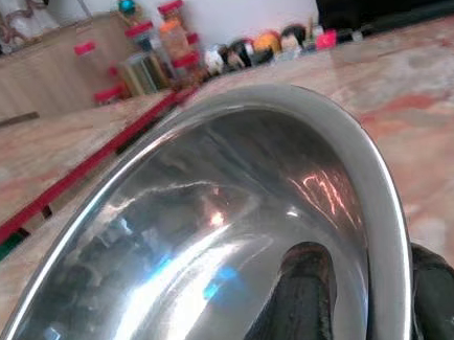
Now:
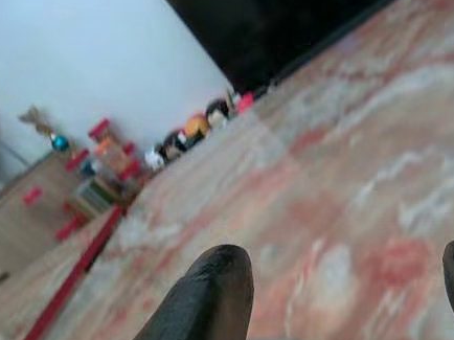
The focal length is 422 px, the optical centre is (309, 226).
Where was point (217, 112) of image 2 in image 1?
[292, 37]
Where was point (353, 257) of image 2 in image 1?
[448, 235]
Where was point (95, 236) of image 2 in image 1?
[144, 113]
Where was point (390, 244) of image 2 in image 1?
out of view
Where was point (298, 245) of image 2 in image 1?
hidden
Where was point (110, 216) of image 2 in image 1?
[164, 98]
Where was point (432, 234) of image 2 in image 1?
out of view
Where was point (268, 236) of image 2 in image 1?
hidden
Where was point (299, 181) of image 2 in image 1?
[394, 140]
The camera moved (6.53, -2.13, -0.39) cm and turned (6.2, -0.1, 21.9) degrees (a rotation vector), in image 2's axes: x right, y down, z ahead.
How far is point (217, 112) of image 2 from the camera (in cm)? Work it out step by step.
Match in image 1: (292, 37)
Lens distortion: small
Corrected for the turn = (292, 37) rotated by (-6.2, 0.1, -21.9) degrees = (235, 107)
Parallax in x = 235 - 217 = 18 px
Pixels from centre = 235 - 309 = -74 px
Depth = (focal length * move right - pixels from centre * move ahead) / parallax = (422 * 6.53 - (-74) * (-0.39)) / 18 = (2755.66 - 28.86) / 18 = 2726.8 / 18 = 151.5 cm
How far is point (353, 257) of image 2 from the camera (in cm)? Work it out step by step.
Match in image 1: (448, 235)
Lens distortion: small
Corrected for the turn = (448, 235) rotated by (-6.2, 0.1, -21.9) degrees = (451, 227)
Parallax in x = 451 - 353 = 98 px
Pixels from centre = 451 - 309 = 142 px
Depth = (focal length * move right - pixels from centre * move ahead) / parallax = (422 * 6.53 - 142 * (-0.39)) / 98 = (2755.66 - (-55.38)) / 98 = 2811.04 / 98 = 28.7 cm
